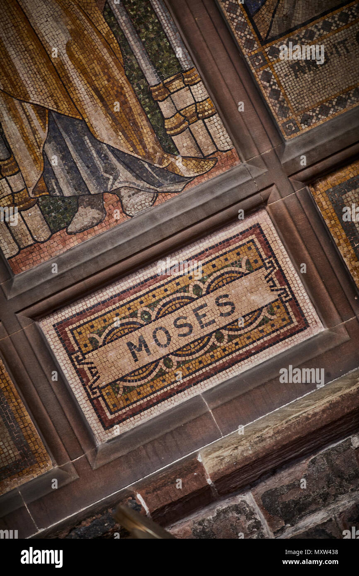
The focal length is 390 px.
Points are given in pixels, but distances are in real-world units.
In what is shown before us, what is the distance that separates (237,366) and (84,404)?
1444 mm

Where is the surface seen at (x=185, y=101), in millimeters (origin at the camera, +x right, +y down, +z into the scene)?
(57, -1667, 3523)

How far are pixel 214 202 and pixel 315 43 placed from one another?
5.46 feet

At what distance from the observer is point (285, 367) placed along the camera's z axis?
3.60 meters

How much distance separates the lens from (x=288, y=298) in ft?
12.0

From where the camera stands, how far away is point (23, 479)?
11.7ft

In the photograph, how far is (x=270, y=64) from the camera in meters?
3.50

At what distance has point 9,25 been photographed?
11.2ft

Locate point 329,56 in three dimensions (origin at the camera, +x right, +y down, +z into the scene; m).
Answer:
(1.33, -2.05, 3.49)

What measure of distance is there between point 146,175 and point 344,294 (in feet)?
6.94

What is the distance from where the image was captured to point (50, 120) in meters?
3.49

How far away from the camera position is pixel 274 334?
3.64 metres

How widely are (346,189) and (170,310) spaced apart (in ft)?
6.39

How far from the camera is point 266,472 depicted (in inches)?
131

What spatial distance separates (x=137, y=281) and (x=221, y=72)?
6.59ft

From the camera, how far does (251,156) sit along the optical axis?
11.7ft

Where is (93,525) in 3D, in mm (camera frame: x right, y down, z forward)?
(-711, 1975, 3271)
